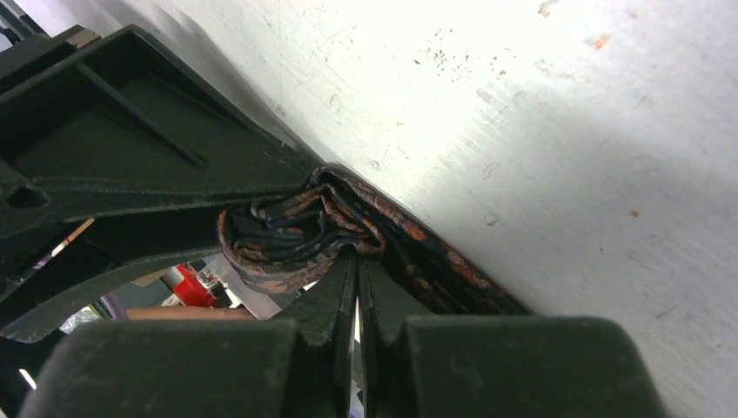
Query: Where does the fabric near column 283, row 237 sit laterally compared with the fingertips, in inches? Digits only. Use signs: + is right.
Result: -1.1
